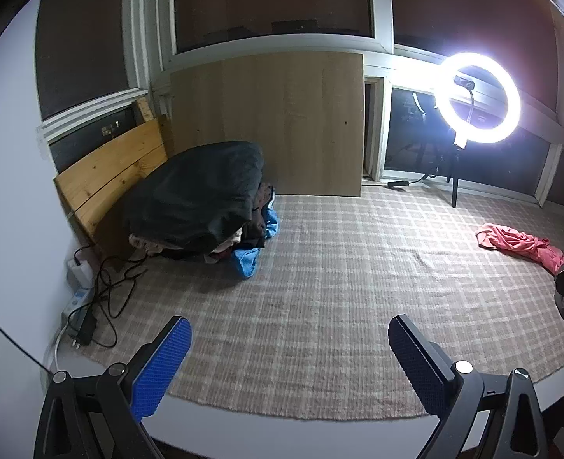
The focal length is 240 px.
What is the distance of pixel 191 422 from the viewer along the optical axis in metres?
0.219

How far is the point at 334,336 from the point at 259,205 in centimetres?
27.3

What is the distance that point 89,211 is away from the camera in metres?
0.378

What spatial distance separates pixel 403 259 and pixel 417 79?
0.500 m

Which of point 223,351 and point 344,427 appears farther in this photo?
point 223,351

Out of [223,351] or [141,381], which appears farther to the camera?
[223,351]

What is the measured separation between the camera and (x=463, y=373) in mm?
52

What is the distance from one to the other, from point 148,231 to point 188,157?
200 mm

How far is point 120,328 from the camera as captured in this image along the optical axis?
0.334 metres

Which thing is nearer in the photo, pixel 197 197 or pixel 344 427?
pixel 344 427

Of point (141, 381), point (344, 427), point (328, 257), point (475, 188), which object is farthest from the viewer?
point (475, 188)

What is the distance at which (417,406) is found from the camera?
0.212 meters

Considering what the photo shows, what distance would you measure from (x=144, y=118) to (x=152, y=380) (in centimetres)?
72.4

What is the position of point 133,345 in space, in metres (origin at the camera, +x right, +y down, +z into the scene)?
(-0.251, 0.187, 0.310)

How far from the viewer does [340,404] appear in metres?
0.237

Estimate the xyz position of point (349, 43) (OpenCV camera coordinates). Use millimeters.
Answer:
(170, -494, 473)

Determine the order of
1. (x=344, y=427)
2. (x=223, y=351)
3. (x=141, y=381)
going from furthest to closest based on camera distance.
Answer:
1. (x=223, y=351)
2. (x=344, y=427)
3. (x=141, y=381)

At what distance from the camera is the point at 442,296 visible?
35.1 cm

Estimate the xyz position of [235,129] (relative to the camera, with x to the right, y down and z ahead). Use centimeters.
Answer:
(-12.5, -27.1, 59.9)

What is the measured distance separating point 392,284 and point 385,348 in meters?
0.128

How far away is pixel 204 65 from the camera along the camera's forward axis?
1.717 feet

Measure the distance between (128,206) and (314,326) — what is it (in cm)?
40.4

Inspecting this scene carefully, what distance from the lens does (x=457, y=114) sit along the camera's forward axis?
47.2cm
